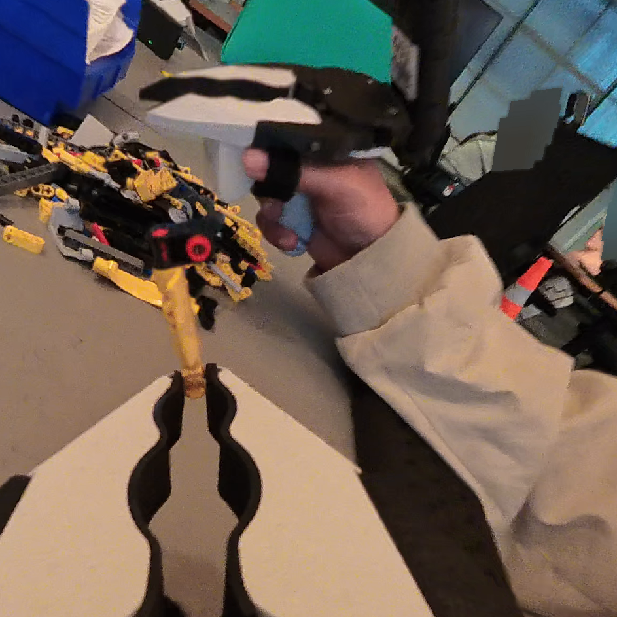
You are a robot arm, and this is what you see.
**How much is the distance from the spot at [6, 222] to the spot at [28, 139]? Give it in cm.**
10.2

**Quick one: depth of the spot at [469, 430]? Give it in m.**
0.384

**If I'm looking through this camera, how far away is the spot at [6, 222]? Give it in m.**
0.311

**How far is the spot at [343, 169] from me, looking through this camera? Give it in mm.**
385

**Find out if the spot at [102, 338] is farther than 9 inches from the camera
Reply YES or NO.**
YES

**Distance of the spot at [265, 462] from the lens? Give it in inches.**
3.7

